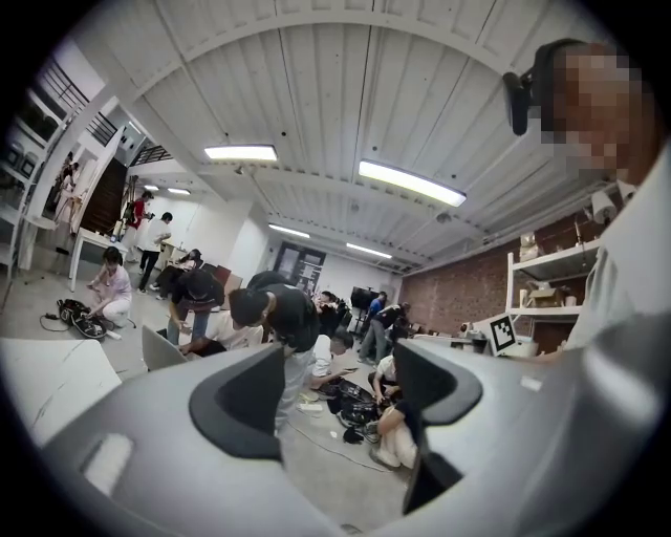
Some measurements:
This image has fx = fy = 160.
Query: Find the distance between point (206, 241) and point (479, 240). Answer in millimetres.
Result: approx. 5973 millimetres
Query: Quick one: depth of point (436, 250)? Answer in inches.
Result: approx. 141.1 inches
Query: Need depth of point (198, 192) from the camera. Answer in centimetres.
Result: approx. 352.3 centimetres
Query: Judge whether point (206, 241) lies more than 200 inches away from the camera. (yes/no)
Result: no
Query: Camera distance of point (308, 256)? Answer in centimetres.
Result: approx. 511.1 centimetres
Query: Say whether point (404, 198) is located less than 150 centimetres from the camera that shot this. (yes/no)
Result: no
